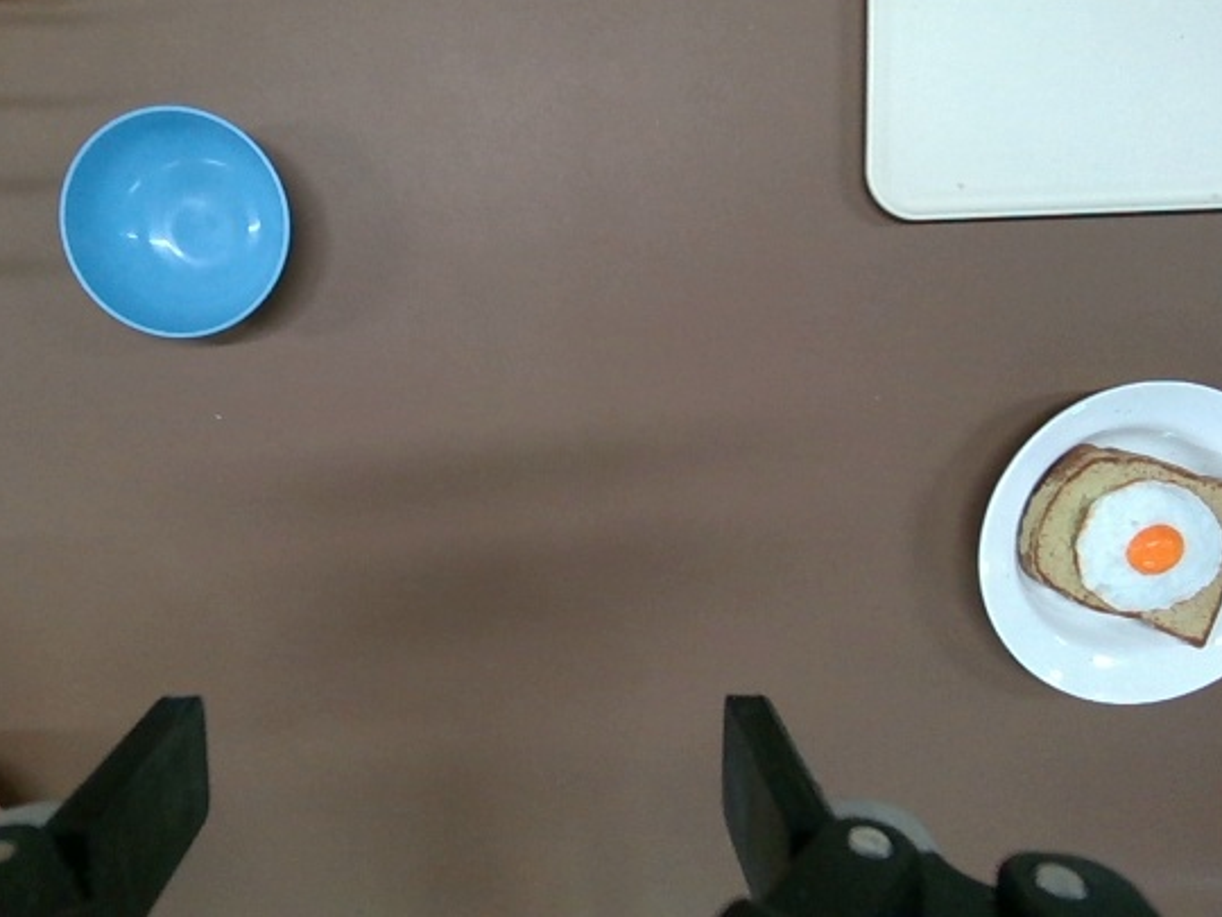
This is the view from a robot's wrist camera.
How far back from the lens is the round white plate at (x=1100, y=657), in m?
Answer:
0.594 m
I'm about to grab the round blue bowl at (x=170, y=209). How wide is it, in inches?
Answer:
5.1 in
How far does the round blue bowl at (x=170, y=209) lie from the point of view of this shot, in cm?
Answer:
55.0 cm
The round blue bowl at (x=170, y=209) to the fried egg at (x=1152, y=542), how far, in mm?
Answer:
658 mm
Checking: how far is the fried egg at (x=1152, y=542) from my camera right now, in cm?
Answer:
55.3 cm
